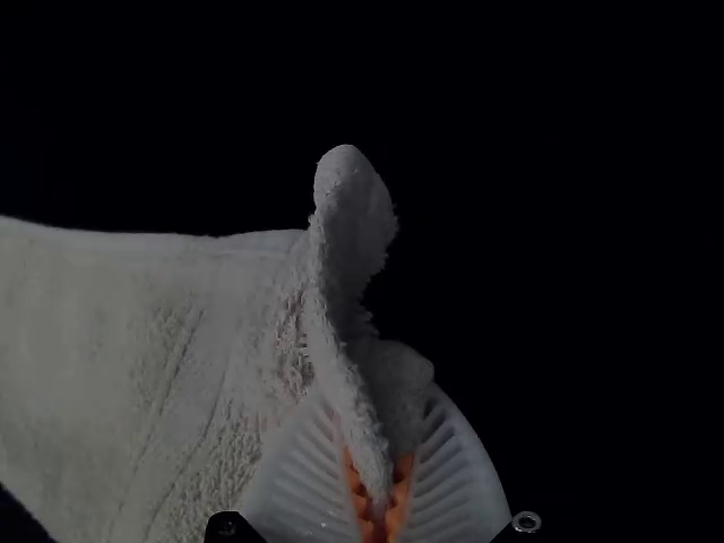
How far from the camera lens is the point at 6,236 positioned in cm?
20.2
